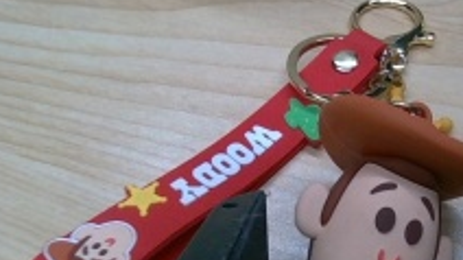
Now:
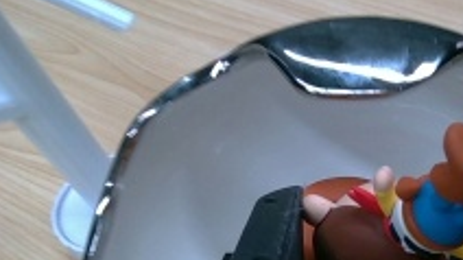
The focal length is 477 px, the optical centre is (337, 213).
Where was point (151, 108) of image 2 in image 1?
out of view
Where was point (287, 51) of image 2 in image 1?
out of view
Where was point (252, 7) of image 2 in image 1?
out of view
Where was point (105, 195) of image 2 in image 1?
out of view
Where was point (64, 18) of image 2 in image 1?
out of view
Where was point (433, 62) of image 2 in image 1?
out of view
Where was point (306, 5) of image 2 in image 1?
out of view
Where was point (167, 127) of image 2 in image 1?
out of view
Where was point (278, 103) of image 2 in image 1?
out of view
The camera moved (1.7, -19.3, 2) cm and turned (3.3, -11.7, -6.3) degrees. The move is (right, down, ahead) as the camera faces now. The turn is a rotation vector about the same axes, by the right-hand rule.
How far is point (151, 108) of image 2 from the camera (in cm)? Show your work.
Match in image 1: out of view, so can't triangulate
Depth by eye ≈ 12.1 cm
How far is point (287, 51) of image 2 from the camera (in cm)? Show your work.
Match in image 1: out of view, so can't triangulate
Depth by eye ≈ 10.8 cm
